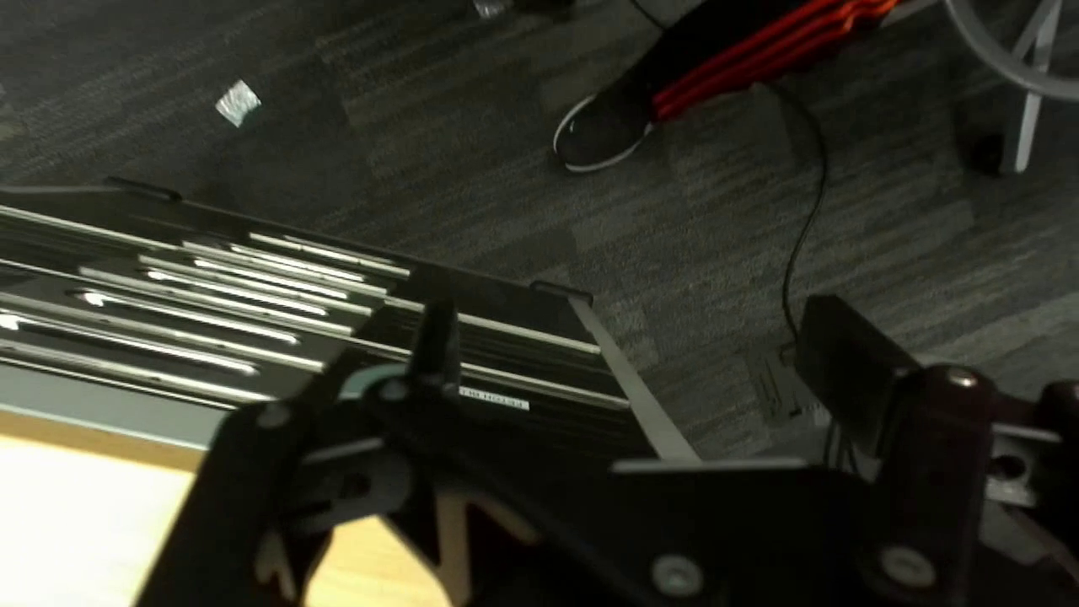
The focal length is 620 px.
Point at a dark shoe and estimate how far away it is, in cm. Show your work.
Location: (604, 127)
Edge pixels: (587, 97), (620, 161)
Size in pixels = √((620 − 587)² + (161 − 97)²) = 72 px
Physical size ≈ 12.9 cm
Depth = focal length × physical size / size in pixels = 620 × 12.9 / 72 = 111.1 cm
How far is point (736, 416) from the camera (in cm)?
127.7
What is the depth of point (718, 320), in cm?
124.0
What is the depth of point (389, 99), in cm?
114.4
